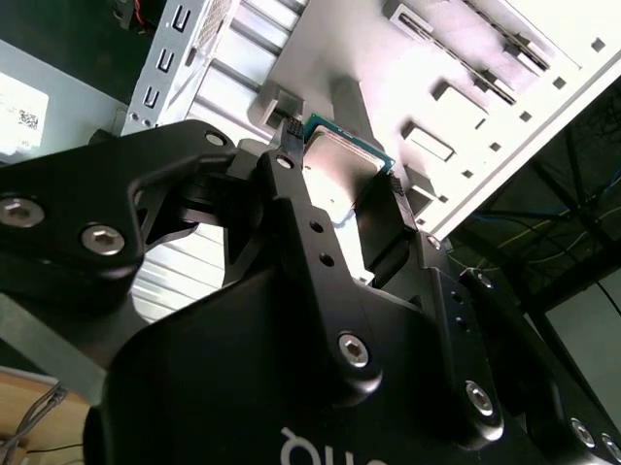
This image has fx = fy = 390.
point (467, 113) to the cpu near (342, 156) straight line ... 0.280 m.
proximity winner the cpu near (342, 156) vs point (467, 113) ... The cpu near (342, 156).
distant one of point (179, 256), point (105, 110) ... Point (179, 256).
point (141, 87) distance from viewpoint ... 0.198 m.
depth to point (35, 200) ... 0.065 m.
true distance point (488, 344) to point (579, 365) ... 1.468 m.
